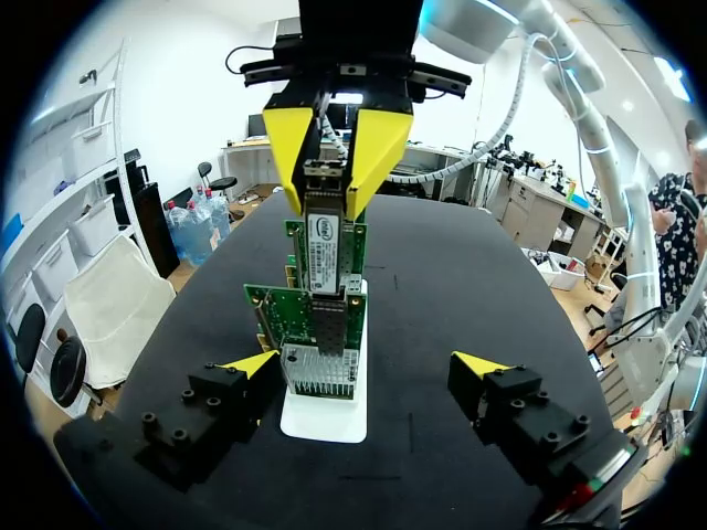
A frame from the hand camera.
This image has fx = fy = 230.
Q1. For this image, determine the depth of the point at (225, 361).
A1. about 8.6 in

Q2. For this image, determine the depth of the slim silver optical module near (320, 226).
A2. about 3.4 in

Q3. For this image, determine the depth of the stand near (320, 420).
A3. about 7.2 in

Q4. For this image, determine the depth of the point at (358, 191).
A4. about 3.2 in

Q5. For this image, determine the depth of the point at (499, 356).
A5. about 10.0 in

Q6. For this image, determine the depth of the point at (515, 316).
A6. about 12.3 in

